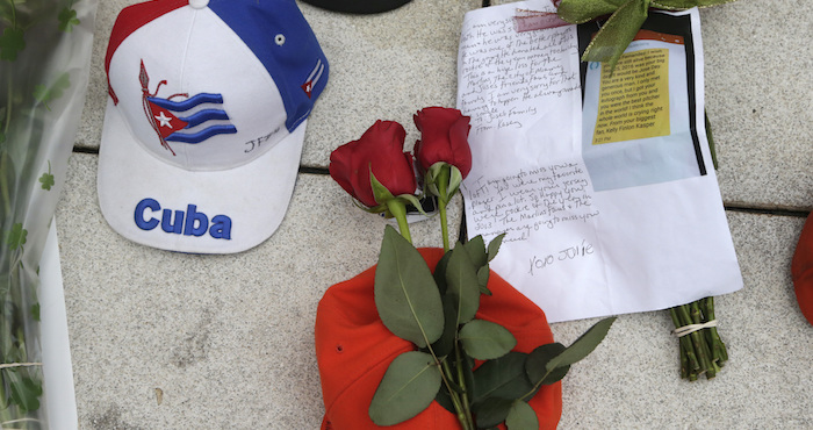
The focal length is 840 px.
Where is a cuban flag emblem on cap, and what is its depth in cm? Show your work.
Pixel: (184, 115)
Opposite edges: (143, 100), (236, 131)
Size in the image = √((236 − 143)² + (131 − 100)²) = 98 px
Real size ≈ 8.2 cm
Distance = focal length × real size / size in the image = 840 × 8.2 / 98 = 70.3 cm
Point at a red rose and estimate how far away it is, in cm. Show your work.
Pixel: (380, 160)
Opposite edges: (333, 179), (405, 152)
Size in the image = √((405 − 333)² + (179 − 152)²) = 77 px
Real size ≈ 6.2 cm
Distance = focal length × real size / size in the image = 840 × 6.2 / 77 = 67.6 cm
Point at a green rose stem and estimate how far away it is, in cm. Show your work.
Pixel: (443, 205)
Opposite edges: (444, 166), (445, 251)
Size in the image = √((445 − 444)² + (251 − 166)²) = 85 px
Real size ≈ 7.1 cm
Distance = focal length × real size / size in the image = 840 × 7.1 / 85 = 70.2 cm
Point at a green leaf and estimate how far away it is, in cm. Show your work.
Pixel: (407, 292)
Opposite edges: (386, 227), (424, 346)
Size in the image = √((424 − 386)² + (346 − 227)²) = 125 px
Real size ≈ 8.9 cm
Distance = focal length × real size / size in the image = 840 × 8.9 / 125 = 59.8 cm
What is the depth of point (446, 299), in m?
0.61
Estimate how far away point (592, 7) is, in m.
0.75
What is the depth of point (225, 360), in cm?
76.3
